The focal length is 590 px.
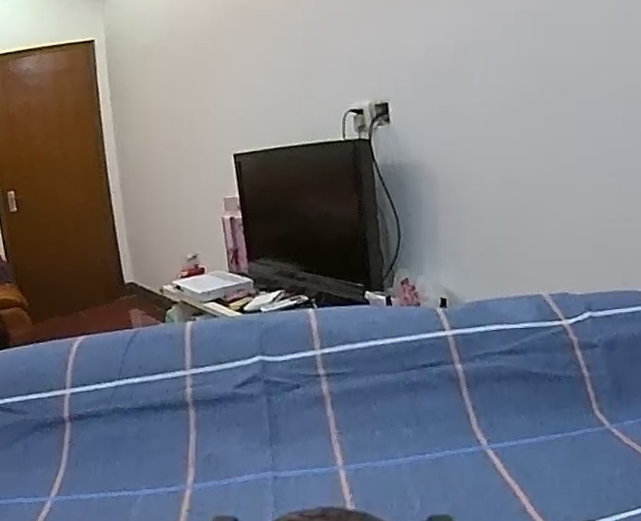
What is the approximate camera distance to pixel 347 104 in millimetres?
1867

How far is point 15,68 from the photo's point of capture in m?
3.79

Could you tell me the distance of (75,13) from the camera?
400.5cm

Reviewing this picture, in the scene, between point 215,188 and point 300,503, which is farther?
point 215,188

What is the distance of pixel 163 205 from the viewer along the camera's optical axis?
354.1 centimetres

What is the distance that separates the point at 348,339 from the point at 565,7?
3.602 ft

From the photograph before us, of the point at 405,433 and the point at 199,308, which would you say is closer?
the point at 405,433

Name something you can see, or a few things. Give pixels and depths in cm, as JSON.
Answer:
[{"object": "blue checked tablecloth", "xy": [443, 421], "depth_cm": 35.2}]

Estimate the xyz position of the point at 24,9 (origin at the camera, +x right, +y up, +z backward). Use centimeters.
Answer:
(-220.8, 204.0, -375.8)

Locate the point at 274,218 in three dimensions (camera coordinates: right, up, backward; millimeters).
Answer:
(-162, 152, -2055)

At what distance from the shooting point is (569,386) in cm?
36.3

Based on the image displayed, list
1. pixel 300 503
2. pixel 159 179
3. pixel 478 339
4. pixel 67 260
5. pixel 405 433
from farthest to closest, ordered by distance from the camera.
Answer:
pixel 67 260, pixel 159 179, pixel 478 339, pixel 405 433, pixel 300 503

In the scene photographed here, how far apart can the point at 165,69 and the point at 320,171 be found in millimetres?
1831

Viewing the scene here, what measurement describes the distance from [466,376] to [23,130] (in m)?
4.33

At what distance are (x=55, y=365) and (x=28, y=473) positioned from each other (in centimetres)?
8.7

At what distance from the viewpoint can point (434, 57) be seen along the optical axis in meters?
1.50

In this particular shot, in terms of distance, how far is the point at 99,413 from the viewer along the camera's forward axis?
0.36 meters

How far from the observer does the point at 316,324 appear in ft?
1.32
